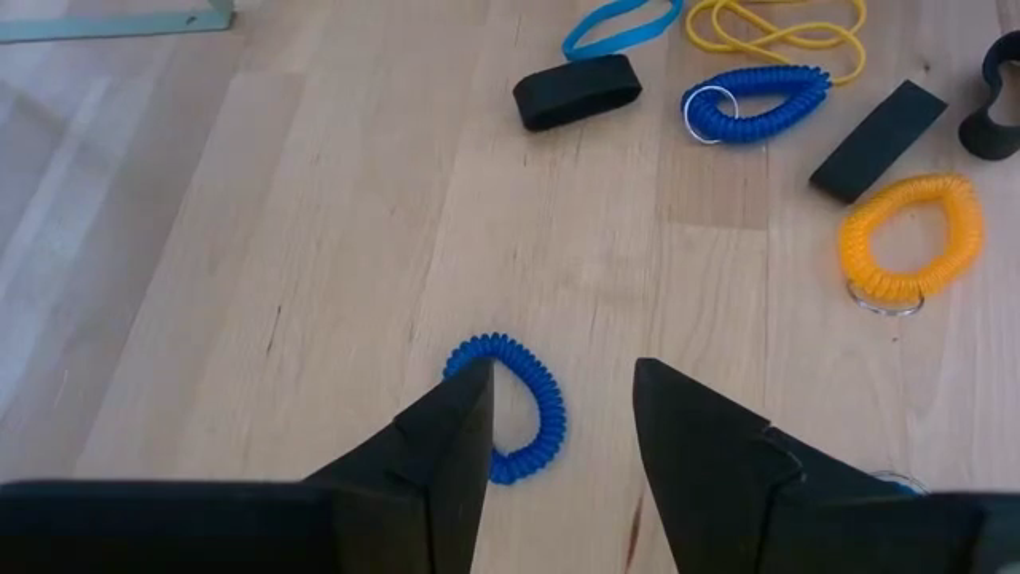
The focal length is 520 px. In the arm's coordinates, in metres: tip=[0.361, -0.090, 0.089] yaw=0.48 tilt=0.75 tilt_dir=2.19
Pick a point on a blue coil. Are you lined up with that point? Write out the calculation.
Blue coil: pixel (515, 464)
Spot straight below the gripper: (574, 436)
Offset right in the image ≈ -0.022 m
Offset up in the image ≈ -0.010 m
Image right, in the arm's axes = (cos(yaw), sin(yaw)) = (cos(0.48), sin(0.48)) = (0.887, 0.462)
Image up, in the arm's axes = (-sin(yaw), cos(yaw)) = (-0.462, 0.887)
Move = offset right × image right + offset up × image up = -0.022 × (0.887, 0.462) + (-0.010) × (-0.462, 0.887) = (-0.015, -0.019) m
Target = tip + move = (0.361, -0.090) + (-0.015, -0.019) = (0.346, -0.109) m
Distance to move = √((-0.015)² + (-0.019)²) = 0.024 m
Lined up (within 0.02 m)? 0.024 ≥ 0.02, so no
